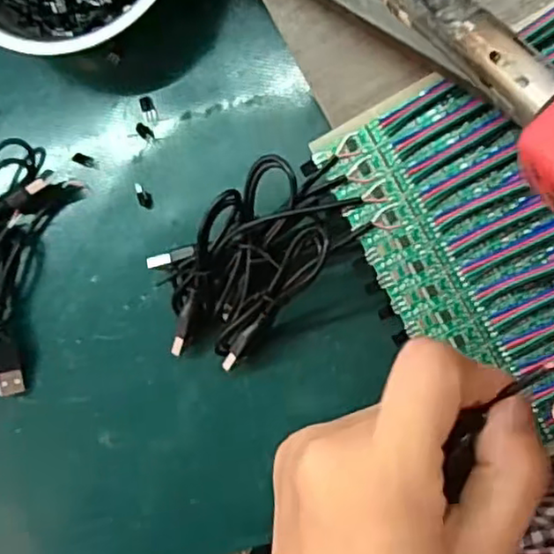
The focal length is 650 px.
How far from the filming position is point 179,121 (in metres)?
0.336

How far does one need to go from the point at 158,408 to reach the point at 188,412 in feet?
0.055

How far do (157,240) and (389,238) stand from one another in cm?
12.4

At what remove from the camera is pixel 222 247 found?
29.8cm

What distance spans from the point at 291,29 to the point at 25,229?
172 mm

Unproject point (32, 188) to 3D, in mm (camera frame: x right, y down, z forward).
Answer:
(-121, -44, 334)

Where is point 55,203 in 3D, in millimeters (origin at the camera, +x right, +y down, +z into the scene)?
(-115, -38, 350)

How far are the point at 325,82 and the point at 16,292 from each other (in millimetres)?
199

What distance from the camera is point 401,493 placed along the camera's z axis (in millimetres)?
169

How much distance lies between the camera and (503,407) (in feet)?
0.616

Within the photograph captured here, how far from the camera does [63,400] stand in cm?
35.0

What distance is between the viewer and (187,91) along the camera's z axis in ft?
1.110

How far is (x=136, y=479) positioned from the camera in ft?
1.098

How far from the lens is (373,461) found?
175 millimetres

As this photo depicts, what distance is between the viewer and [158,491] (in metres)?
0.331

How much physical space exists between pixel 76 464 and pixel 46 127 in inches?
7.07

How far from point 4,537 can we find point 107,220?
0.174 metres

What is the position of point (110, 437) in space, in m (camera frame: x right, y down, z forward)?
(-0.085, 0.083, 0.342)
